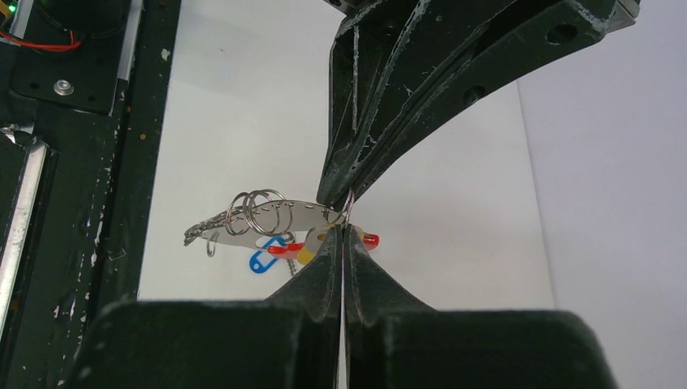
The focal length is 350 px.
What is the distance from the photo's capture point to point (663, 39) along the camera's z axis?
587mm

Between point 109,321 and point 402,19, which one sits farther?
point 402,19

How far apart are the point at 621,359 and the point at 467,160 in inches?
16.47

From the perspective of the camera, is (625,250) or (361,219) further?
(625,250)

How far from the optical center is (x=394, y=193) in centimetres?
51.3

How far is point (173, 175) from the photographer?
35.4 centimetres

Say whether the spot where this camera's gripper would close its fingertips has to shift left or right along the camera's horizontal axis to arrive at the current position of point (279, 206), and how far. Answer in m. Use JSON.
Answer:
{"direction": "left", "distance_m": 0.031}

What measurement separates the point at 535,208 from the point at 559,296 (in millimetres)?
176

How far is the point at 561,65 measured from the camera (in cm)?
72.9

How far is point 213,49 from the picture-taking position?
1.347ft

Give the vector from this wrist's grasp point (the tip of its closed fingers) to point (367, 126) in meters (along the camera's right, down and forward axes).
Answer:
(0.010, -0.044, -0.013)

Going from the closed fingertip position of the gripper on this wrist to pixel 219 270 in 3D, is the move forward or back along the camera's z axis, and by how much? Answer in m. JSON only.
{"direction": "forward", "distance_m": 0.205}

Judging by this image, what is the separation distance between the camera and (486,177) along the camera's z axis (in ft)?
2.13

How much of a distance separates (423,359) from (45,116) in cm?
39.3

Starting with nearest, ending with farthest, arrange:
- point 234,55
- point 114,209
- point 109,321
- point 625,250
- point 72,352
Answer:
point 109,321 → point 72,352 → point 114,209 → point 234,55 → point 625,250

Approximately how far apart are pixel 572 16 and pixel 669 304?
2.170 feet

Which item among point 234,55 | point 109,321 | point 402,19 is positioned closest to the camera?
point 109,321

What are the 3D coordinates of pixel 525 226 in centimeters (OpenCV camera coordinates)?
(35.2, 6.3, 68.3)

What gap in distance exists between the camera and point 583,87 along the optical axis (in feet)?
2.25

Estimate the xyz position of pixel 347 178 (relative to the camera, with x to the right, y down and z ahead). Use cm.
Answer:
(0.1, -0.7, 15.1)

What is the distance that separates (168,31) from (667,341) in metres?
0.82

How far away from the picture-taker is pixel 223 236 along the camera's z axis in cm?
20.5

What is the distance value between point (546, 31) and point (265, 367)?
0.12 meters

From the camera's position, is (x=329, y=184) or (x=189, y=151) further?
(x=189, y=151)

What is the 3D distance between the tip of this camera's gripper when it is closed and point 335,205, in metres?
0.02

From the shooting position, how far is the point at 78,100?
1.039 feet

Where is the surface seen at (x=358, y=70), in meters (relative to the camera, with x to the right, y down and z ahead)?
(0.005, -0.053, 0.148)
